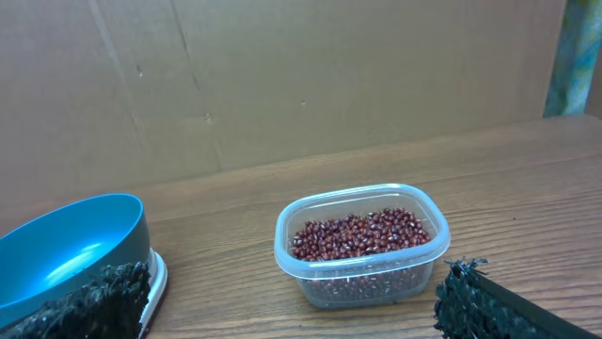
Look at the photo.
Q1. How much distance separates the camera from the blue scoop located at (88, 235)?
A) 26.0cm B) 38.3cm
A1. B) 38.3cm

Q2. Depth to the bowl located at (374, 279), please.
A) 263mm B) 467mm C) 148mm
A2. A) 263mm

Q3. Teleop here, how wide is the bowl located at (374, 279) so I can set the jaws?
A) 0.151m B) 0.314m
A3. A) 0.151m

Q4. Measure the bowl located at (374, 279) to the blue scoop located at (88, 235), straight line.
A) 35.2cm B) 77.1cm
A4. A) 35.2cm

